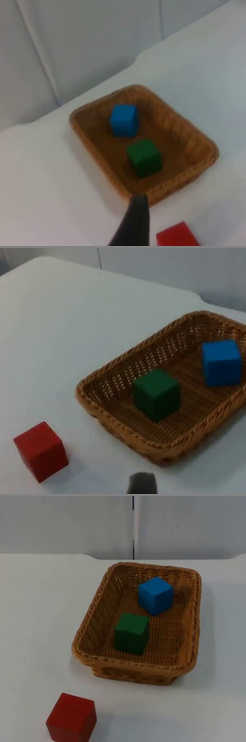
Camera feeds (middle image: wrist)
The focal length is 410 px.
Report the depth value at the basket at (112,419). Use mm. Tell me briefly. Relative to the camera, the basket at (112,419) sits at a depth of 523mm.
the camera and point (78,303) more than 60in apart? No
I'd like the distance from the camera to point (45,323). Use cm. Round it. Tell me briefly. The distance from the camera to point (45,323) is 86cm.
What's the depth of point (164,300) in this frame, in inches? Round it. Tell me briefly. Point (164,300) has a depth from the camera of 35in.
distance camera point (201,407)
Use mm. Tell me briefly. Relative to the camera, point (201,407) sits at a depth of 599mm.
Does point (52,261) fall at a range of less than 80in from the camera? Yes
